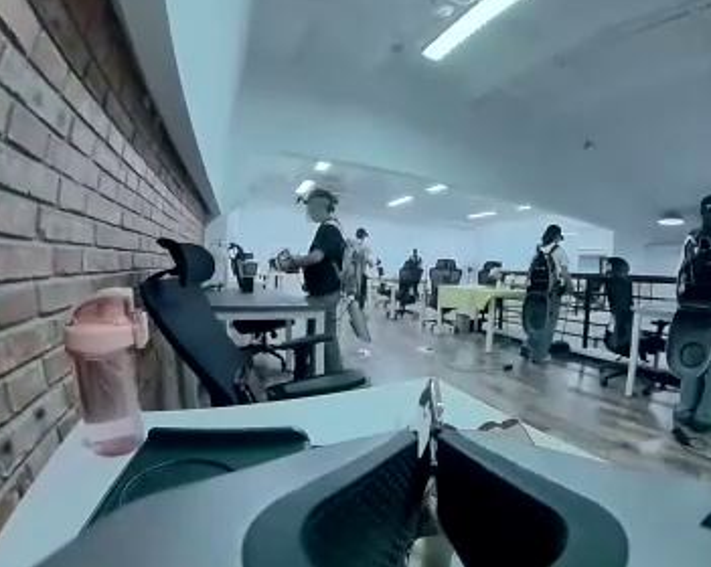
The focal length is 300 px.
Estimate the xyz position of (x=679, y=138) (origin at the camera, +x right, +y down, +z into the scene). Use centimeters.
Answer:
(498.2, -240.7, 286.0)

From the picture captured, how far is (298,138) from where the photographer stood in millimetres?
3117

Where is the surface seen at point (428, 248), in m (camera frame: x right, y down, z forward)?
(1.190, -0.594, 4.954)

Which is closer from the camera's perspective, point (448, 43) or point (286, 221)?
point (448, 43)

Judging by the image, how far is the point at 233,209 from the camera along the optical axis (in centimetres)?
303.9

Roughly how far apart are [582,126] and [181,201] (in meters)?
5.236

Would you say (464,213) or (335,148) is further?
(464,213)

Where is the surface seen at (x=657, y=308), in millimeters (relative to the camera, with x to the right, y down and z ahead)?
(2393, 221, 1709)

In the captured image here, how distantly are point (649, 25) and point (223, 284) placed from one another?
186.85 inches

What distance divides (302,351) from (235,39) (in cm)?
186.3

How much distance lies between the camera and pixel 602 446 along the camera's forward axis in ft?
4.331

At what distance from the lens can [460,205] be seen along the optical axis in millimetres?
4661

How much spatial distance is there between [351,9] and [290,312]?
253.1 cm

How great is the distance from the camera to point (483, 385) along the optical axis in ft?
8.094

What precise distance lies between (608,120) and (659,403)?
13.480 feet

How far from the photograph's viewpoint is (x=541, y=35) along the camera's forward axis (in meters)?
2.181

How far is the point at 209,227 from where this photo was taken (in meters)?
2.772

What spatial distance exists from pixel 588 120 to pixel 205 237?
5.256 meters

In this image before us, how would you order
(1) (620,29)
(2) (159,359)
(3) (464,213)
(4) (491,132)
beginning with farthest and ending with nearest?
(3) (464,213), (4) (491,132), (1) (620,29), (2) (159,359)

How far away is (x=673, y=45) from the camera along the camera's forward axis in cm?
155.5

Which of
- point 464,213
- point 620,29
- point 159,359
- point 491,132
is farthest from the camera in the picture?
point 464,213

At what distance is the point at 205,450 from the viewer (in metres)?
0.236

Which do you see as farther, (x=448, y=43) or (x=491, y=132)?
(x=491, y=132)
